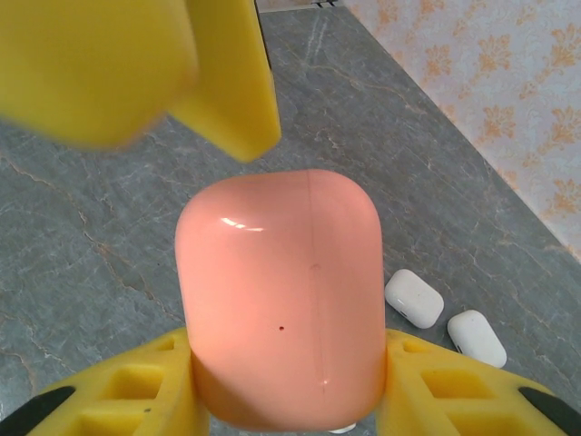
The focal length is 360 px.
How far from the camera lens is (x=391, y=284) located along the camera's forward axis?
1.199 ft

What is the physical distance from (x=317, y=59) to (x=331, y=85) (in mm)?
62

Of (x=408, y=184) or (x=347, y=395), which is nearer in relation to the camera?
(x=347, y=395)

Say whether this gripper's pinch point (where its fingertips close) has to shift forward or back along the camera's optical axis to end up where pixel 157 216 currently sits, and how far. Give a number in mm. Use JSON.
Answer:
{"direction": "forward", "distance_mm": 272}

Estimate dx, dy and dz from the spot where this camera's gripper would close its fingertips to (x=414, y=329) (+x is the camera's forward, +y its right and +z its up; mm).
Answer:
(268, 123, -82)

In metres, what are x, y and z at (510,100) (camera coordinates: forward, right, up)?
(0.496, 0.305, 0.162)

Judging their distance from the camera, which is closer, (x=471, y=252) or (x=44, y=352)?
(x=44, y=352)

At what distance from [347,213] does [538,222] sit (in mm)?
527

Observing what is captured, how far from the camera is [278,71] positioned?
527 millimetres

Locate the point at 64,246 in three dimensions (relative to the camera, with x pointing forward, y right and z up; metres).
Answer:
(0.330, -0.216, -0.030)

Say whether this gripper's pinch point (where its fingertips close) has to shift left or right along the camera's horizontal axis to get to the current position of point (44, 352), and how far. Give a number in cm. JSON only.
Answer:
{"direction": "left", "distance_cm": 20.2}

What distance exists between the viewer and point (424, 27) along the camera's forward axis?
0.57 metres

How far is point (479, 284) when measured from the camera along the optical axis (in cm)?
40.8

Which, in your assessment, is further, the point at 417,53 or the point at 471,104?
the point at 417,53

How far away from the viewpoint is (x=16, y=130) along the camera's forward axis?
38.3cm

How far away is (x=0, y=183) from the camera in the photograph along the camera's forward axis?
0.35 m

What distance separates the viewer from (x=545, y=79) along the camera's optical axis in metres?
0.45

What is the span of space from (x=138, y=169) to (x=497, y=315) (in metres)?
0.43

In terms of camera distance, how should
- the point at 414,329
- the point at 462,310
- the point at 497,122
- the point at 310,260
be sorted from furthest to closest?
1. the point at 497,122
2. the point at 462,310
3. the point at 414,329
4. the point at 310,260

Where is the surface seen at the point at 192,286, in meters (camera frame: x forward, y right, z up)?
(0.072, -0.020, -0.014)

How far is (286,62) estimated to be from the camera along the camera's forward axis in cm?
54.4

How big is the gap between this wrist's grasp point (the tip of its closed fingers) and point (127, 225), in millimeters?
310

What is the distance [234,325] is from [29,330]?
310 mm

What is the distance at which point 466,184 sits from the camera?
49.0 cm

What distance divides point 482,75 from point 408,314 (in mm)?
383

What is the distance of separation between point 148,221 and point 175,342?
1.001 feet

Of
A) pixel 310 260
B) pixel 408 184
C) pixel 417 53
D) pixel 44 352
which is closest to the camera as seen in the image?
pixel 310 260
